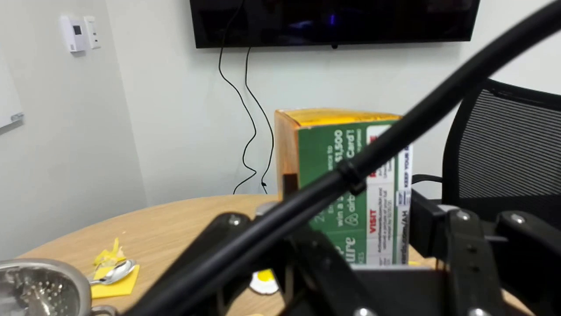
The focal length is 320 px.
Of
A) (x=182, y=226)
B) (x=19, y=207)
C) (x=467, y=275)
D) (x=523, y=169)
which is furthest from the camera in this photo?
(x=19, y=207)

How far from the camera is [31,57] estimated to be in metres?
0.911

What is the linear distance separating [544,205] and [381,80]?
0.815 m

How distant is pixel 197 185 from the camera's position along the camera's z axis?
60.63 inches

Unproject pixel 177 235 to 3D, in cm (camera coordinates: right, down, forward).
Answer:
(-19.8, 14.4, 60.4)

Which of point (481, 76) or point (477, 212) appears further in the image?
point (477, 212)

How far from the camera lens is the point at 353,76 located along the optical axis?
1.384m

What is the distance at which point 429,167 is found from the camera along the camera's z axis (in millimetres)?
1578

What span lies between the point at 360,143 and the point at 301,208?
0.053 metres

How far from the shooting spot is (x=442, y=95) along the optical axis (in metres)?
0.091

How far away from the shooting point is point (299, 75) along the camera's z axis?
137.2cm

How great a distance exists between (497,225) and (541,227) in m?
0.015

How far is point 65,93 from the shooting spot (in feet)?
3.392

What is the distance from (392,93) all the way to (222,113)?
75.6 cm

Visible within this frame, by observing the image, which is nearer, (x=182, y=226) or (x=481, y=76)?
(x=481, y=76)

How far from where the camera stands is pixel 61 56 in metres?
1.020

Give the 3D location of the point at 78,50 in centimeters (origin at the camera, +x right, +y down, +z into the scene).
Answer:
(-69.8, -37.0, 109.8)

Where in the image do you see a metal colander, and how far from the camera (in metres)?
(79, 281), 0.358 metres
